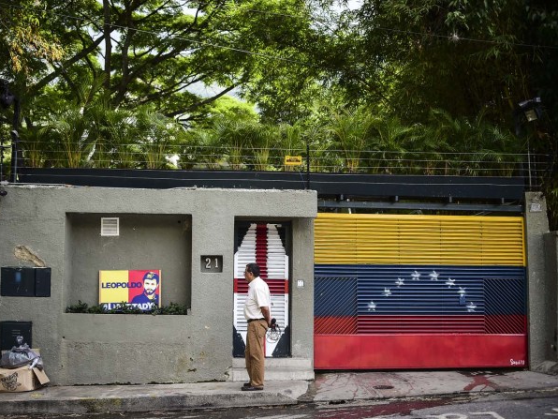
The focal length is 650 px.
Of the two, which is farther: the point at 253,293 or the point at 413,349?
the point at 413,349

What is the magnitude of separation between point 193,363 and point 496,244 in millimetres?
5642

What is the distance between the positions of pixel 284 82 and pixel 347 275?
9.90 m

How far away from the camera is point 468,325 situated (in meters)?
11.3

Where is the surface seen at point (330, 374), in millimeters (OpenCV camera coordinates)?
(862, 2735, 10771)

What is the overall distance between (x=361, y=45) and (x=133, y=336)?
31.1ft

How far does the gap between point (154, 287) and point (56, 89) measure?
1105 centimetres

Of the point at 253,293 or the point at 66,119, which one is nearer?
the point at 253,293

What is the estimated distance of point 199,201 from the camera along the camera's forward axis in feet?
34.1

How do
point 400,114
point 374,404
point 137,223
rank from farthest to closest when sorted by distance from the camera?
1. point 400,114
2. point 137,223
3. point 374,404

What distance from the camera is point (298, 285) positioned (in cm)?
1074

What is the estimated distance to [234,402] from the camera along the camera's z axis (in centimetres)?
910

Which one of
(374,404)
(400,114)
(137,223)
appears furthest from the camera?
(400,114)

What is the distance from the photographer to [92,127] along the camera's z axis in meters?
11.4

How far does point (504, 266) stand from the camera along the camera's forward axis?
37.6 feet

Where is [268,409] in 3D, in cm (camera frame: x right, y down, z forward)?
(-15, 272, 886)

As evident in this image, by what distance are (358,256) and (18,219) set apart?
5577mm

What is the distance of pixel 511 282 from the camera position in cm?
1145

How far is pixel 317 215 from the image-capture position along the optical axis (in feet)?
36.3

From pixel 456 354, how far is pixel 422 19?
647 centimetres

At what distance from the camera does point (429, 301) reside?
11250 millimetres

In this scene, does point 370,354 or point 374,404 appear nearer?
point 374,404

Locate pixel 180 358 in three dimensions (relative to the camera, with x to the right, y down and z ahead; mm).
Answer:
(-1540, 2320, 10101)
